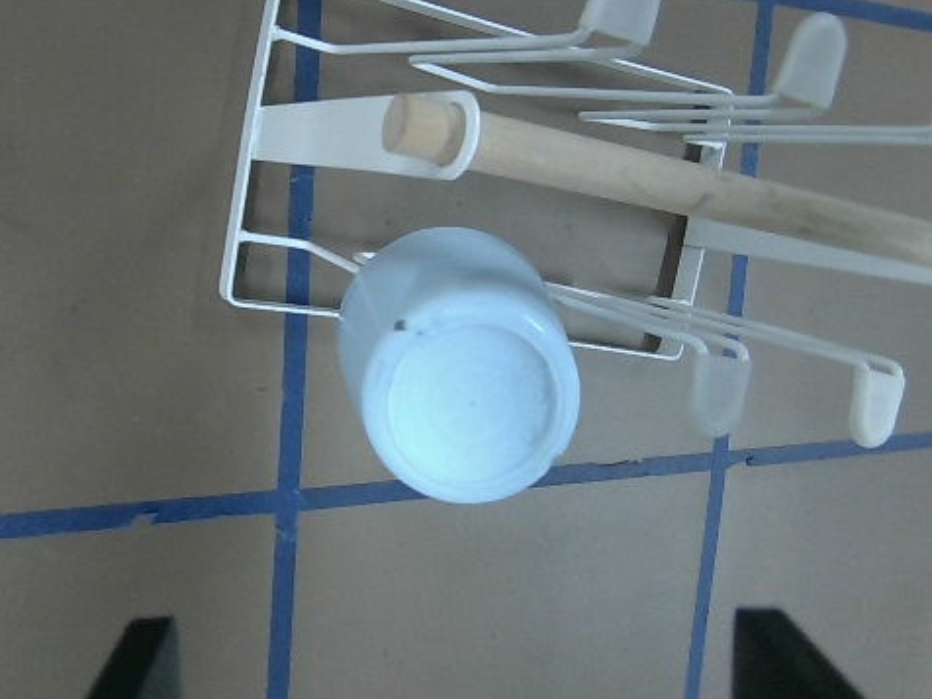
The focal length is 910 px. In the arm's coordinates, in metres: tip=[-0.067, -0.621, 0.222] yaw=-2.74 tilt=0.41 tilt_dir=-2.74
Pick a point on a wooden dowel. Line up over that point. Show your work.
Wooden dowel: pixel (423, 128)
Going straight down, the gripper lands at: (193, 396)
Offset right in the image ≈ 0.018 m
Offset up in the image ≈ 0.091 m
Image right, in the arm's axes = (cos(yaw), sin(yaw)) = (cos(-2.74), sin(-2.74)) = (-0.920, -0.391)
Image up, in the arm's axes = (-sin(yaw), cos(yaw)) = (0.391, -0.920)
Move = offset right × image right + offset up × image up = 0.018 × (-0.920, -0.391) + 0.091 × (0.391, -0.920) = (0.019, -0.091) m
Goal = tip + move = (-0.067, -0.621) + (0.019, -0.091) = (-0.048, -0.712) m
Length of the move = √(0.019² + (-0.091)²) = 0.093 m
Lined up before moving (within 0.02 m)? 0.093 ≥ 0.02, so no
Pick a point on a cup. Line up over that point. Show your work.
Cup: pixel (453, 347)
Going straight down, the gripper lands at: (193, 396)
Offset right in the image ≈ 0.036 m
Offset up in the image ≈ 0.039 m
Image right, in the arm's axes = (cos(yaw), sin(yaw)) = (cos(-2.74), sin(-2.74)) = (-0.920, -0.391)
Image up, in the arm's axes = (-sin(yaw), cos(yaw)) = (0.391, -0.920)
Move = offset right × image right + offset up × image up = 0.036 × (-0.920, -0.391) + 0.039 × (0.391, -0.920) = (-0.018, -0.050) m
Goal = tip + move = (-0.067, -0.621) + (-0.018, -0.050) = (-0.085, -0.671) m
Length of the move = √((-0.018)² + (-0.050)²) = 0.053 m
Lined up before moving (within 0.02 m)? 0.053 ≥ 0.02, so no
